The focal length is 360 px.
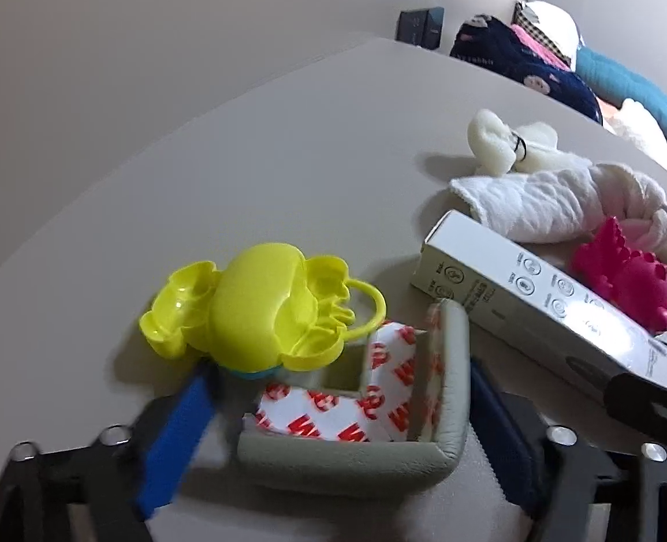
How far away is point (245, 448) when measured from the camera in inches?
3.09

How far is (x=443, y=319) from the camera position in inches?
4.15

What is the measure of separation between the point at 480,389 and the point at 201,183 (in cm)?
17.0

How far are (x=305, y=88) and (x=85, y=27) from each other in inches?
7.39

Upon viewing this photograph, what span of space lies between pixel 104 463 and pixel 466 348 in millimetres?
101

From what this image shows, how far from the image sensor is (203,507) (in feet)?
0.293

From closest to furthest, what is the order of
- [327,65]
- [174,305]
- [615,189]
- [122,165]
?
[174,305], [615,189], [122,165], [327,65]

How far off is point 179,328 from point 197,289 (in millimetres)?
20

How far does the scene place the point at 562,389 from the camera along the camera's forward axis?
12.1cm

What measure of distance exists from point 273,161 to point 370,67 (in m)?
0.195

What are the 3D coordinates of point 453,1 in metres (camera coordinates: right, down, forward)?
(0.232, -0.535, 0.524)

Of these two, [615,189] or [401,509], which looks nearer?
[401,509]

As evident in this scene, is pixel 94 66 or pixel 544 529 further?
pixel 94 66

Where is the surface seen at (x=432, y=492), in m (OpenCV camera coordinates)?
(0.032, 0.072, 0.097)

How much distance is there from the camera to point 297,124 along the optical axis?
0.230 metres

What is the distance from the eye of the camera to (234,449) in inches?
4.06

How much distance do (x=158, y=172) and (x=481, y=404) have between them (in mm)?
204

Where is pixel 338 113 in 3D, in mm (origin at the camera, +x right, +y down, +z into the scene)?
(3, -115, 243)

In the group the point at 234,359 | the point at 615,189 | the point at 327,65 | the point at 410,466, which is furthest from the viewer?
the point at 327,65

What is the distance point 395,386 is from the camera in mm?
99

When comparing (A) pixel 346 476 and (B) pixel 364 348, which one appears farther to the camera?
(B) pixel 364 348

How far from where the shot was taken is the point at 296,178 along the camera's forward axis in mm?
191

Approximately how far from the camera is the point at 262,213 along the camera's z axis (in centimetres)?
17.2
